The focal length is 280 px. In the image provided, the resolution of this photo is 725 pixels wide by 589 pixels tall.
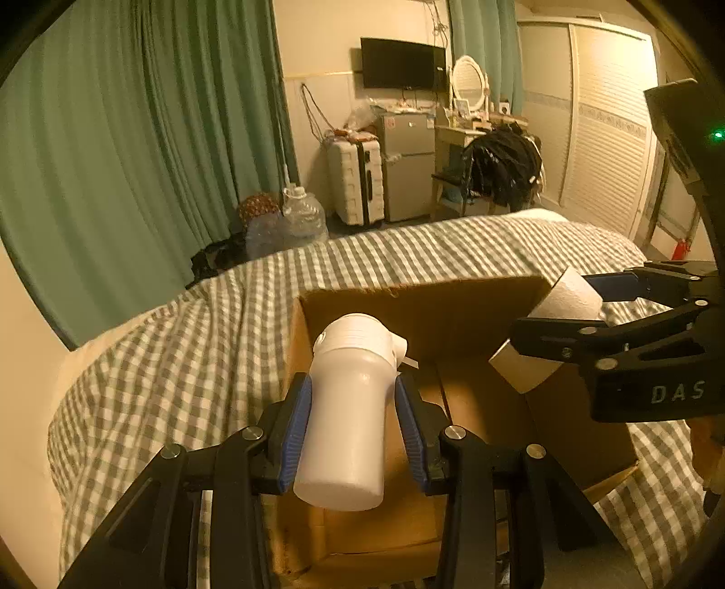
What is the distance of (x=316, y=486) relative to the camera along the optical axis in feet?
0.257

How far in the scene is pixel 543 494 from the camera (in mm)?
46

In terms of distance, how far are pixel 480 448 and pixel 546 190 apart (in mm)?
2996

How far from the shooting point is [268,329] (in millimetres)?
313

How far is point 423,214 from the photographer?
1.938 m

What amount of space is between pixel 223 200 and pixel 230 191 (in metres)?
0.093

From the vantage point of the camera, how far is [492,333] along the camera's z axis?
245 mm

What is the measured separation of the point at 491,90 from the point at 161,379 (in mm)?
2867

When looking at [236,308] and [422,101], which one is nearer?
[236,308]

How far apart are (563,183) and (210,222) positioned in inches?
120.50

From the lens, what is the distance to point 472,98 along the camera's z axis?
5.534ft

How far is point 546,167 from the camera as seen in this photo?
1922 mm

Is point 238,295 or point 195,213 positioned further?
point 195,213

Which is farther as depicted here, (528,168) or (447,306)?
(528,168)

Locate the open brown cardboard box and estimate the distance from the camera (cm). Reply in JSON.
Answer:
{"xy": [458, 317], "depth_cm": 22.8}

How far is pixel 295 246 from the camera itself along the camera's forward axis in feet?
5.112

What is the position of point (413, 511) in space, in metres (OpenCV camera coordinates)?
(0.049, 0.159, 0.175)

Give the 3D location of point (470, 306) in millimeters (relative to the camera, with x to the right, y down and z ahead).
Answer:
(100, -3, 221)
